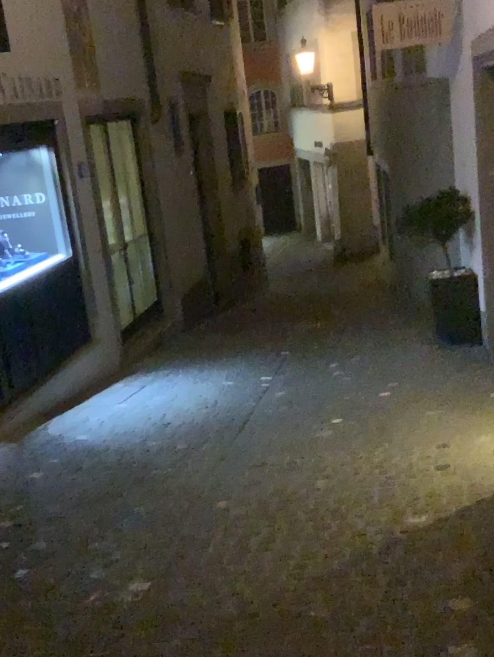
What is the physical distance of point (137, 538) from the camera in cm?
421

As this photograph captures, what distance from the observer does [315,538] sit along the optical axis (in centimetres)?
395

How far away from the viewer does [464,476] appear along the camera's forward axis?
4342mm

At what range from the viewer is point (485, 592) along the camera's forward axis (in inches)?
127

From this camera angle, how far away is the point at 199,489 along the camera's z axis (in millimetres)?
4829

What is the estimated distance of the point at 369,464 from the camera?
15.6ft
